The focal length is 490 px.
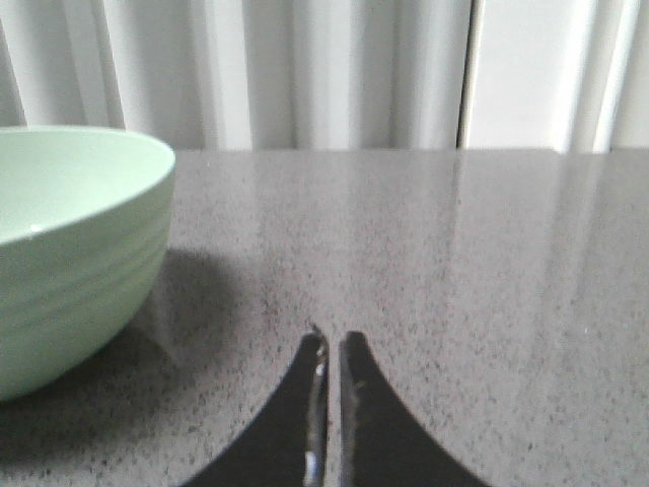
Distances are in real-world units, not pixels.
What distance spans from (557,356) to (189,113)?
565mm

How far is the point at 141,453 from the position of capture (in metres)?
0.20

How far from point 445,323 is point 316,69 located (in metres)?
0.45

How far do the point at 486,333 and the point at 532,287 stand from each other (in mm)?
69

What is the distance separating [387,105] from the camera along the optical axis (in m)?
0.66

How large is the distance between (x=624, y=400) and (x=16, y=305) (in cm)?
25.8

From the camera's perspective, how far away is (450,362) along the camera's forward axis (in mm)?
256

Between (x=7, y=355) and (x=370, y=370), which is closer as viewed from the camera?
(x=370, y=370)

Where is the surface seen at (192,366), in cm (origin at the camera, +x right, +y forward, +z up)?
(-7.0, 25.5, -6.8)

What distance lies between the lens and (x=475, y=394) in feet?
0.77

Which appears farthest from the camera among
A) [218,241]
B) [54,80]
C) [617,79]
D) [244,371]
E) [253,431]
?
[54,80]

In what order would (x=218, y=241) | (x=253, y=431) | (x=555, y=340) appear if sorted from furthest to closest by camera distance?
1. (x=218, y=241)
2. (x=555, y=340)
3. (x=253, y=431)

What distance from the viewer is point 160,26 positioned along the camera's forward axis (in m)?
0.62

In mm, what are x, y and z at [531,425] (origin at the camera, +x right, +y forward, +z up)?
(88, 217, -84)

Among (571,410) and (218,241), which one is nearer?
(571,410)

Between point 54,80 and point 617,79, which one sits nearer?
point 617,79

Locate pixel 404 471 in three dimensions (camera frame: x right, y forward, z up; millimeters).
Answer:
(10, 64, -30)

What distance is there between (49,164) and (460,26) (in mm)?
479

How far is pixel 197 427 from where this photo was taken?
21.7 cm

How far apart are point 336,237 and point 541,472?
236 mm

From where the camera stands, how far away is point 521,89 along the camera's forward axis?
24.35 inches

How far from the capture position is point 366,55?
0.62 m

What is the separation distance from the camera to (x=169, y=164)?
244 millimetres
